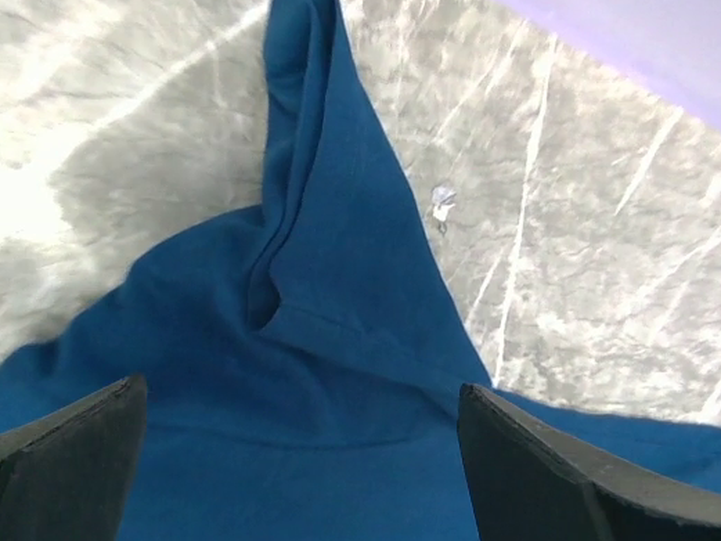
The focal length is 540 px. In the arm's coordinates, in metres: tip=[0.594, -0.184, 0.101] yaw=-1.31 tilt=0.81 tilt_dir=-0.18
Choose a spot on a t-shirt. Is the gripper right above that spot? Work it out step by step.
T-shirt: at (298, 525)
Where the gripper would land: (232, 344)
Gap right in the picture ≈ 0.030 m
Gap up in the picture ≈ -0.088 m
Picture right, in the arm's axes = (cos(yaw), sin(yaw)) = (cos(-1.31), sin(-1.31)) = (0.258, -0.966)
Picture up, in the arm's axes = (-sin(yaw), cos(yaw)) = (0.966, 0.258)
Move = gap right * picture right + gap up * picture up = 0.030 * (0.258, -0.966) + (-0.088) * (0.966, 0.258) = (-0.077, -0.052) m
Target = tip + move = (0.594, -0.184) + (-0.077, -0.052) = (0.517, -0.236) m
Distance to move = sqrt((-0.077)^2 + (-0.052)^2) = 0.093 m
Lined up (within 0.02 m)? 0.093 >= 0.02, so no
